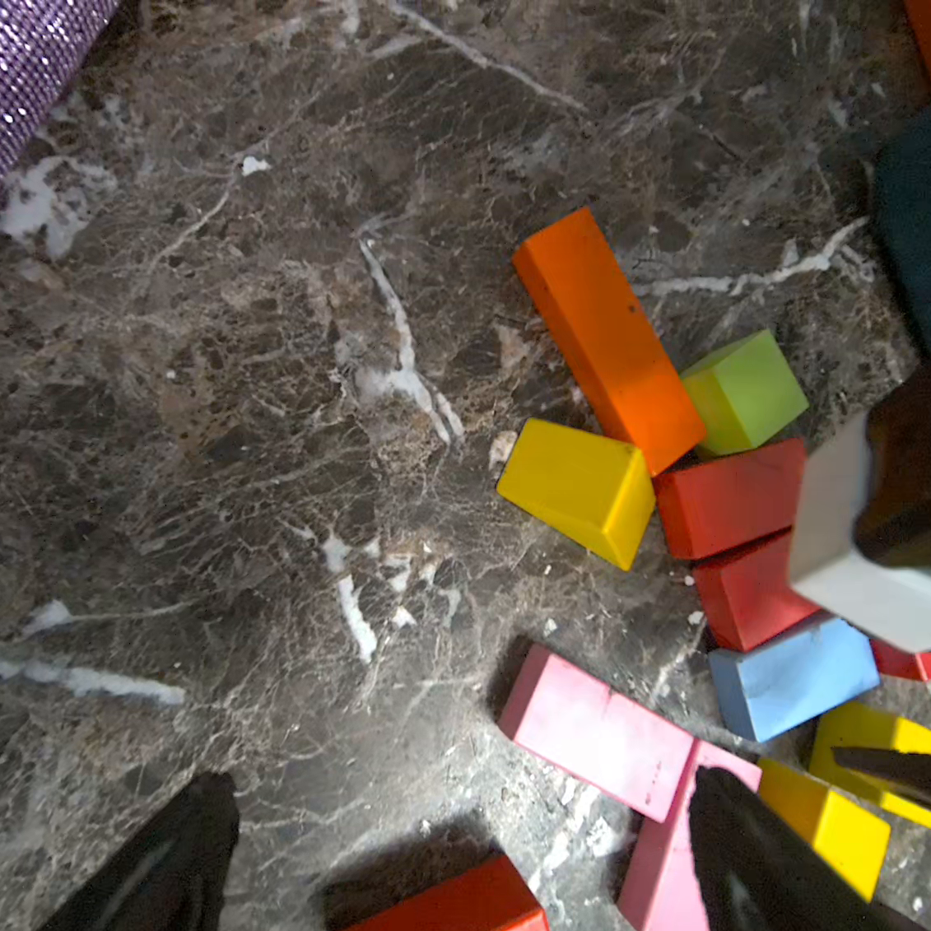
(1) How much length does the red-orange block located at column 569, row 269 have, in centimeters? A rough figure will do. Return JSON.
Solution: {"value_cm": 9}
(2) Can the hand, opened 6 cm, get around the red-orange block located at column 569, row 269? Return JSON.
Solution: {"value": true}
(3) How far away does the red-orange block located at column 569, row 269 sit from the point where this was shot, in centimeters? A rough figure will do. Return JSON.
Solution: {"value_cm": 19}
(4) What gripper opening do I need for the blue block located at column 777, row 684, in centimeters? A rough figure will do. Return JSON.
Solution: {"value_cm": 3}
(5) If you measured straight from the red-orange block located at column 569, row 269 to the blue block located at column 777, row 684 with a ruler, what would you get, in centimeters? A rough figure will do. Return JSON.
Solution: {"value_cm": 15}
